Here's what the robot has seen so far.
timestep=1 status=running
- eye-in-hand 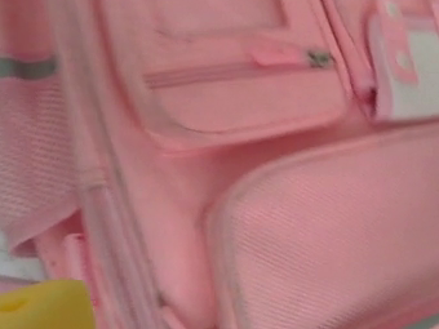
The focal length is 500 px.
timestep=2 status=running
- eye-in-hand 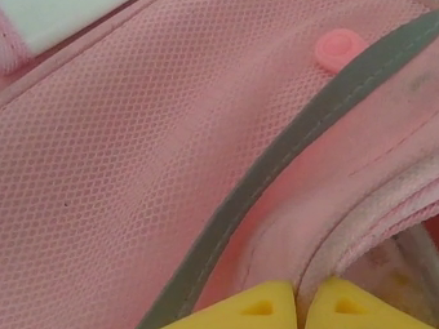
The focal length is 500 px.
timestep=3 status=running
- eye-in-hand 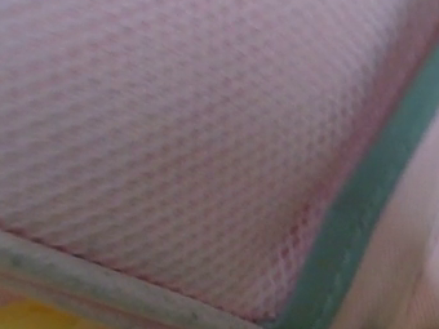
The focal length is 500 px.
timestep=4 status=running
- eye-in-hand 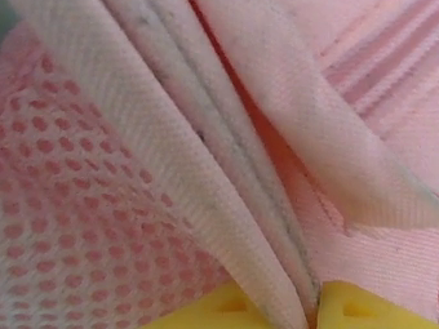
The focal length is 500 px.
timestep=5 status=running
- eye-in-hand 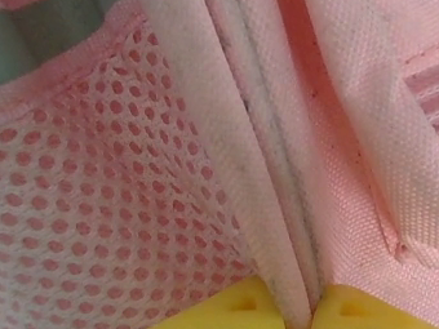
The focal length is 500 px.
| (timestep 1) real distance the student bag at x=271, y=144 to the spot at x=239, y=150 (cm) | 1.8 |
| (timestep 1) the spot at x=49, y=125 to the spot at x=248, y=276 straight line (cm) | 11.7 |
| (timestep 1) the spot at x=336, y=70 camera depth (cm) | 26.2 |
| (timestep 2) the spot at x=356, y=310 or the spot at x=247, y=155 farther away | spot at x=247, y=155 |
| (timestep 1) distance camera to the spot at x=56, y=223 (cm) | 23.7 |
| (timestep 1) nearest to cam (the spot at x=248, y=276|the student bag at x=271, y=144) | spot at x=248, y=276 |
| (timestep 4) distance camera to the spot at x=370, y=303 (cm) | 7.8 |
